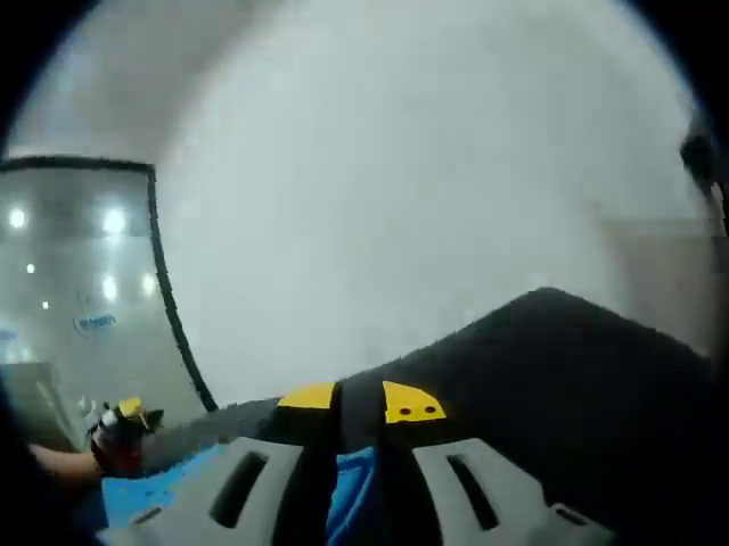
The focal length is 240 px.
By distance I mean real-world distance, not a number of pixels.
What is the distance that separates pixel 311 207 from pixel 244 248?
26.0 cm

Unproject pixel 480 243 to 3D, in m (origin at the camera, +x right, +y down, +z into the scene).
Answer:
(0.213, -0.052, 0.402)

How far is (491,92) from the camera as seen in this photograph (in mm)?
342

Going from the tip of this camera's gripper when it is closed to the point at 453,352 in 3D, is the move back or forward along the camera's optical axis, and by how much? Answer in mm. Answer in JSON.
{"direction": "forward", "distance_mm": 184}

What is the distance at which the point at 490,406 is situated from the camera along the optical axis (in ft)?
0.479

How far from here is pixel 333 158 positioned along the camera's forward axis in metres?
0.503

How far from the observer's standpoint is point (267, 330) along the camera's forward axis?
24.56 inches

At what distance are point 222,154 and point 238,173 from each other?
157mm

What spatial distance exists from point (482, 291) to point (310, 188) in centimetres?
43.7

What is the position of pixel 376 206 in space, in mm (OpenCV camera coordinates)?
(25, -134, 475)

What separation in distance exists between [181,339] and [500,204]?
128.9cm

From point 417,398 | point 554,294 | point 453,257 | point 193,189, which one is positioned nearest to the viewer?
point 417,398

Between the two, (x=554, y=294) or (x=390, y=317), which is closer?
(x=554, y=294)

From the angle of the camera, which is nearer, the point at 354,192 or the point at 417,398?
the point at 417,398

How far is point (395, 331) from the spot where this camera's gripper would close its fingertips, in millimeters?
363

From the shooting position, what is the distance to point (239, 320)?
2.206ft

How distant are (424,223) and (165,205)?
4.152 feet

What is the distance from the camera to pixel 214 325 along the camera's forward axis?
74.3 centimetres

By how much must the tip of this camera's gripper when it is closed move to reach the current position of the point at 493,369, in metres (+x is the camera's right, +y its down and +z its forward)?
(0.117, 0.041, 0.071)

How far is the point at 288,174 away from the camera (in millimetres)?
556

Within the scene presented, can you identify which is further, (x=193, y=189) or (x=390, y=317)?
(x=193, y=189)

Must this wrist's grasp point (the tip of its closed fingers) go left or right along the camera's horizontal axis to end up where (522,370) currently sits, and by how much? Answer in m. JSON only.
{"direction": "right", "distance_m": 0.127}

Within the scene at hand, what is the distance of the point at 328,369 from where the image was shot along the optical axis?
0.553 metres

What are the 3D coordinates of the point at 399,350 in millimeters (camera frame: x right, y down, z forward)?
(73, 165, 479)

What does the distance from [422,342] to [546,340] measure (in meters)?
0.298

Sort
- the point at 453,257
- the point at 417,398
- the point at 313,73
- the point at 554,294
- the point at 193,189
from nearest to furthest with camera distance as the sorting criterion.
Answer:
1. the point at 417,398
2. the point at 554,294
3. the point at 453,257
4. the point at 313,73
5. the point at 193,189

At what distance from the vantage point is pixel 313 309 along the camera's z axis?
554 millimetres
